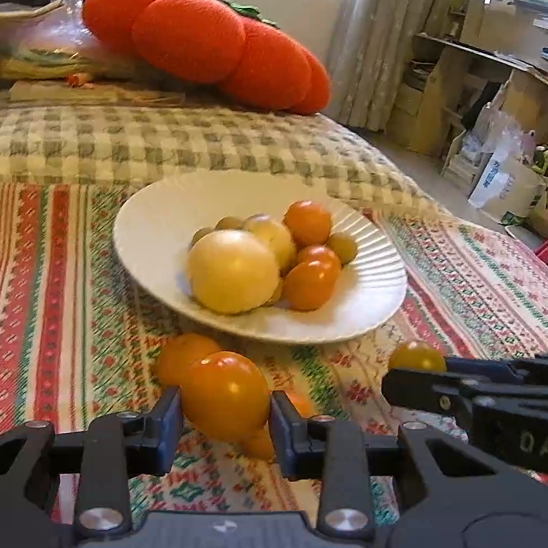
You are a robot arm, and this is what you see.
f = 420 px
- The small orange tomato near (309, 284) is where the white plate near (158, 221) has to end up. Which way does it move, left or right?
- right
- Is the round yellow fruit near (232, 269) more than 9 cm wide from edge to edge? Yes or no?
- no
